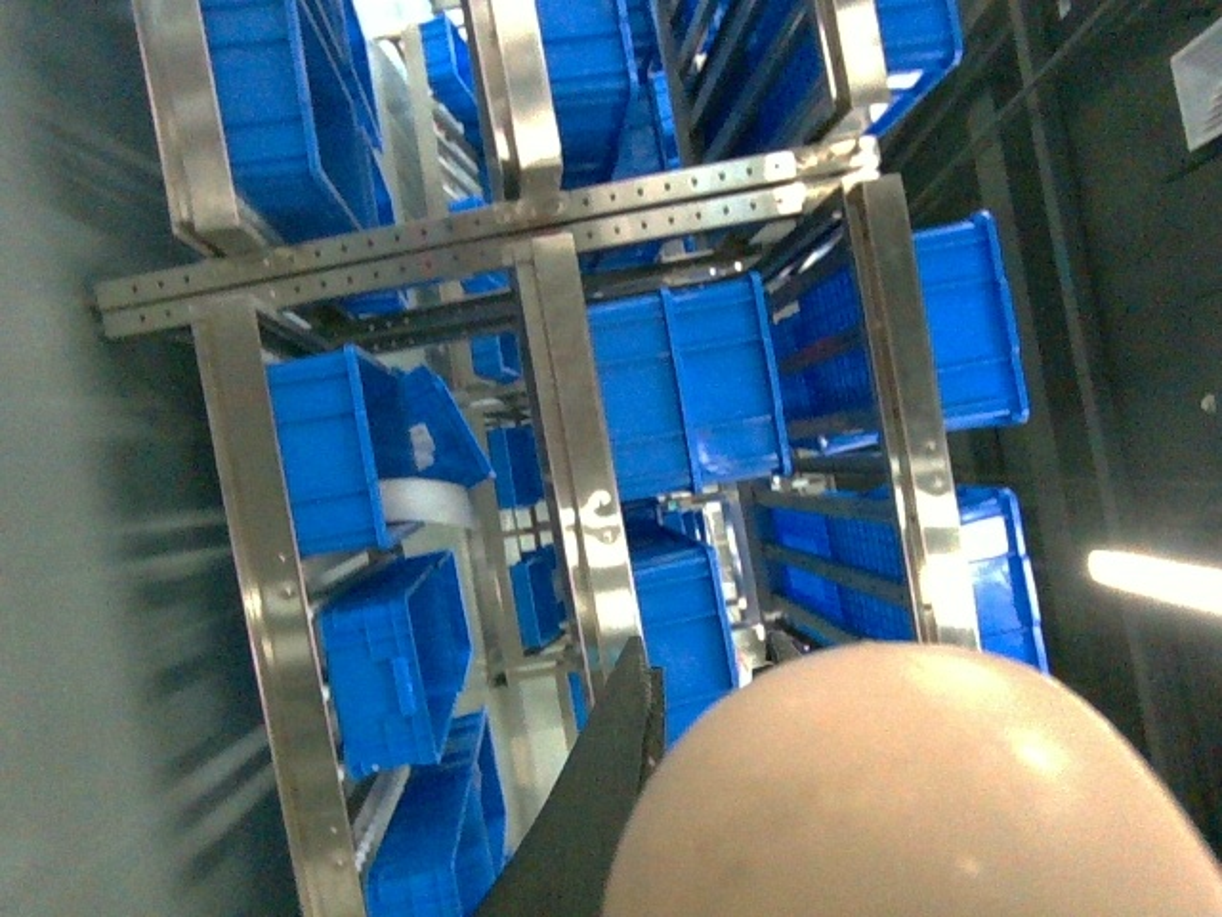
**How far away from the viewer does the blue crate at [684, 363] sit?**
Close to 1.33 metres.

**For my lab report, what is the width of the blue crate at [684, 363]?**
I'd put it at 0.30 metres.

